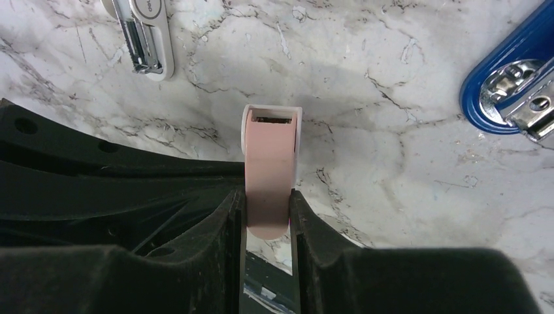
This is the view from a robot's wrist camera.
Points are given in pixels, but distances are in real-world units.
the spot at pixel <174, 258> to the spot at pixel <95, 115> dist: 10.8 inches
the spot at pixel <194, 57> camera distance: 7.6 inches
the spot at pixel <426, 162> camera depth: 6.3 inches
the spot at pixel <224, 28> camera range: 6.8 inches
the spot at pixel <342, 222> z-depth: 8.2 inches
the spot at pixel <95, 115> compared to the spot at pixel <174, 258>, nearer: the spot at pixel <174, 258>
